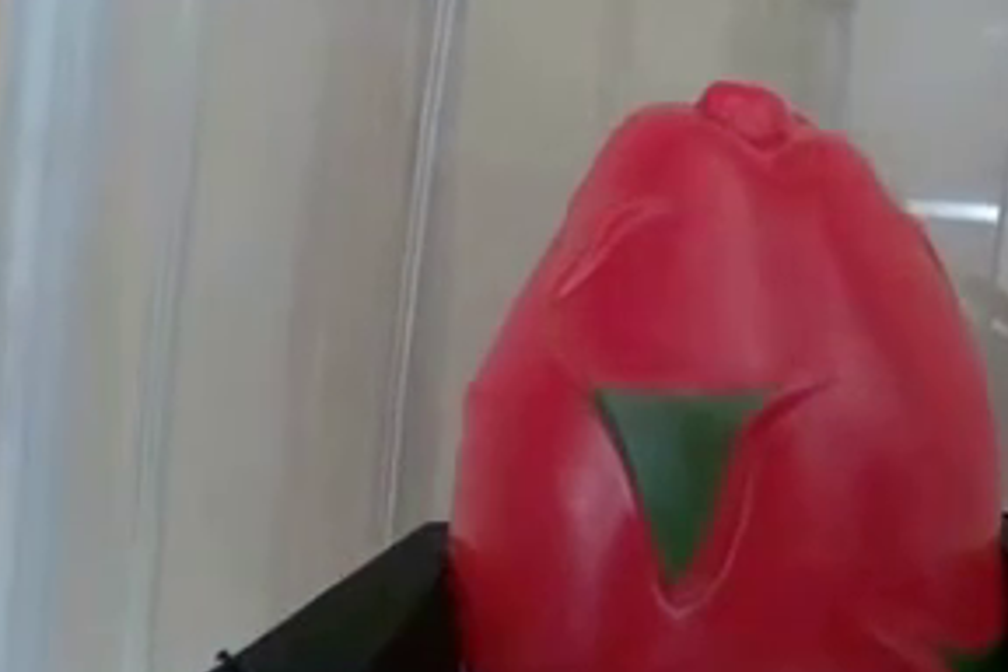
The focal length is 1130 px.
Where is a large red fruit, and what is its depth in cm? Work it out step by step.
Pixel: (729, 470)
Opposite edges: (454, 527), (1000, 507)
Apparent size = √((1000 - 454)² + (527 - 507)²) = 546 px
Real size ≈ 4.4 cm
Depth = focal length · real size / apparent size = 1130 · 4.4 / 546 = 9.1 cm
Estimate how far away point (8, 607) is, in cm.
16.2
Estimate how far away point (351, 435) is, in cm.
15.2
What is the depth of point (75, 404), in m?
0.16
